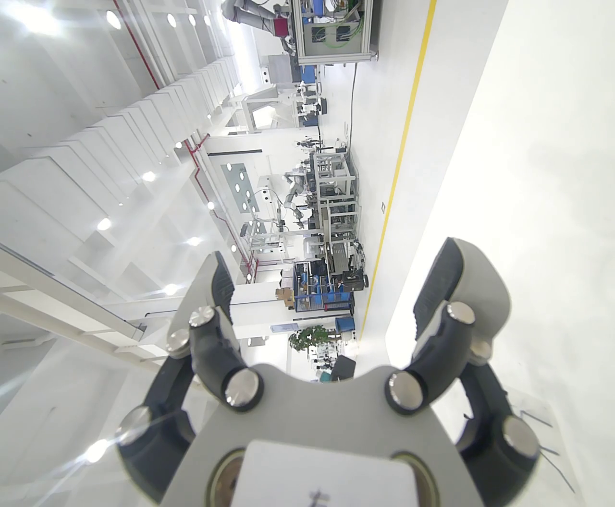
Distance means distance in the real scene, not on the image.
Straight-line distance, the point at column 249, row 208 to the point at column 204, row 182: 5 ft.
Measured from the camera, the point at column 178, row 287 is 18 ft away.
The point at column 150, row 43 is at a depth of 12 ft.
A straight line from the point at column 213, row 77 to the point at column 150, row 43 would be 4 ft long.
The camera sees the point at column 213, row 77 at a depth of 15 ft.
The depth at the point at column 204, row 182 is 19 ft.
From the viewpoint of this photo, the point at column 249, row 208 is 22 ft away.
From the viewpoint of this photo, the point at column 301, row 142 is 19 ft away.
